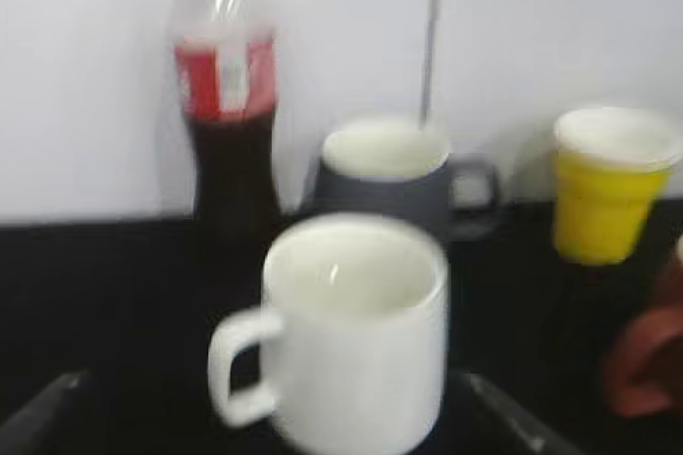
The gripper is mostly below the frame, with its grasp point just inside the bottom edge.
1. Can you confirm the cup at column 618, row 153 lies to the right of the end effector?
yep
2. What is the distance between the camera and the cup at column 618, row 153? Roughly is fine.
roughly 413 millimeters
